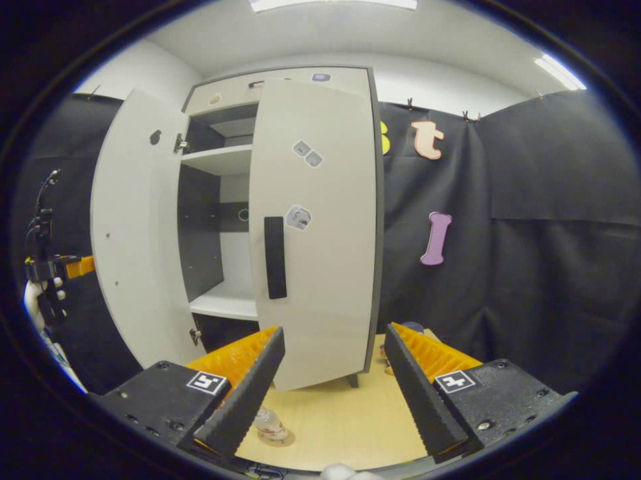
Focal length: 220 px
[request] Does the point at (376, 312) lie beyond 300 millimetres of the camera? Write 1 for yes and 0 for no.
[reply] 1
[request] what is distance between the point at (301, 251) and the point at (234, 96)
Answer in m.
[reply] Estimated: 0.503 metres.
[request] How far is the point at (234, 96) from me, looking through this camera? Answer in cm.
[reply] The camera is 41.0 centimetres from the point at (234, 96).
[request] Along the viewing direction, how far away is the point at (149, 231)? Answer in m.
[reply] 0.337 metres or so.
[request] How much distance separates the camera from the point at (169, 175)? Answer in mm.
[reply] Depth: 385 millimetres.
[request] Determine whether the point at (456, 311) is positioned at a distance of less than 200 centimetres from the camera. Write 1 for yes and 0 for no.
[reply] 1
